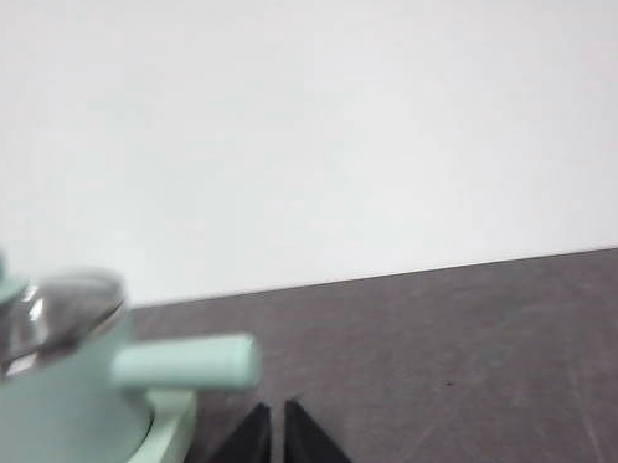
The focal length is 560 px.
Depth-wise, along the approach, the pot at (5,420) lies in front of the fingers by 0.139 meters.
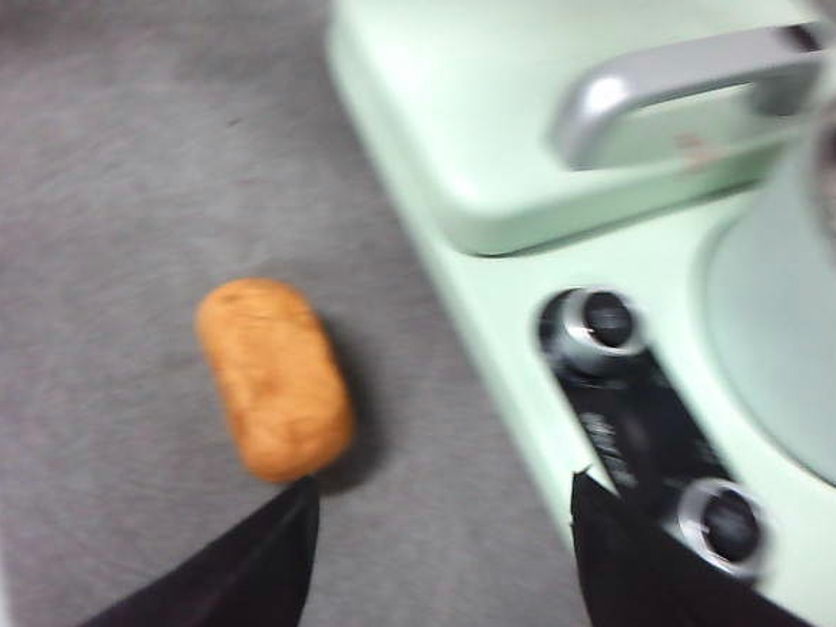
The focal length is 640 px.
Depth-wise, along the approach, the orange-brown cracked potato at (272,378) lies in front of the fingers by 0.131 meters.
